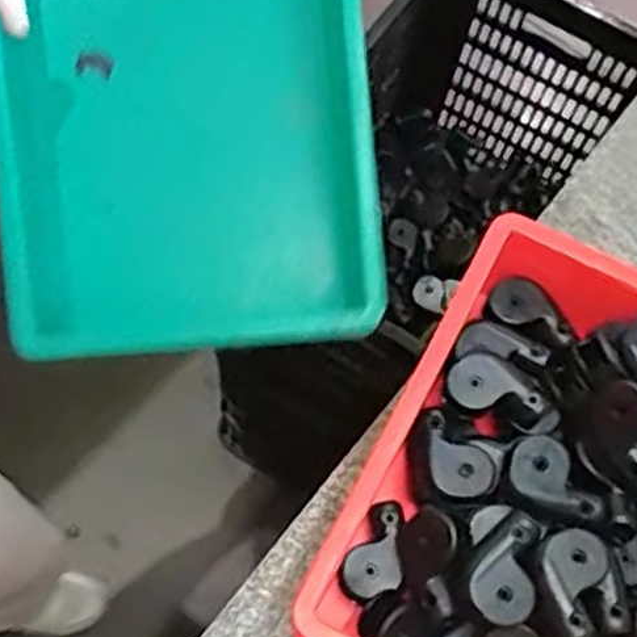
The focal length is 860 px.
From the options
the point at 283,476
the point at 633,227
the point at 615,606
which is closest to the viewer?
the point at 615,606

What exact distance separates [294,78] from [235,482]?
81.4cm

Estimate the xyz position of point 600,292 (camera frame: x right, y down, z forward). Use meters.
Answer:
(0.200, -0.016, 0.632)

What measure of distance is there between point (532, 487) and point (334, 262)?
0.219 metres

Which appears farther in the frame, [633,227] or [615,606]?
[633,227]

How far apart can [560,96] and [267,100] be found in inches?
25.17

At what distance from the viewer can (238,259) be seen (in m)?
0.654

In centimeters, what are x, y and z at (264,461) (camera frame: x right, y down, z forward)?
(-8.5, 22.5, 131.9)

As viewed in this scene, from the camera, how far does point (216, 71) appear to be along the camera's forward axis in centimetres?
68.9

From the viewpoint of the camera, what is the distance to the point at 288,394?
44.69 inches

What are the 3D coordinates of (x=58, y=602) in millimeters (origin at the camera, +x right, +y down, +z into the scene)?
(-382, 416, 1200)

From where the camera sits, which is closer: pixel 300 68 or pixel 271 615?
pixel 271 615

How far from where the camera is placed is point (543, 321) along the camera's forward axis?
2.093 feet

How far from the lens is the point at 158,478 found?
4.429 ft

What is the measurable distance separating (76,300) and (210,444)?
2.608ft

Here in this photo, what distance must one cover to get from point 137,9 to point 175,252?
18.9cm

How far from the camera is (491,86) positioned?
1254mm

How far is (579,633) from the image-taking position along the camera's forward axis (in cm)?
50.9

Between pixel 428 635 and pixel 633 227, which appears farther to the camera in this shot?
pixel 633 227

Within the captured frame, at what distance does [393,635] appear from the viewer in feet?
1.706

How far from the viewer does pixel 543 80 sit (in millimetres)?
1202

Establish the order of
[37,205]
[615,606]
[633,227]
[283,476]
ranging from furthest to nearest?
[283,476], [633,227], [37,205], [615,606]

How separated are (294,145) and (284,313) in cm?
13.4
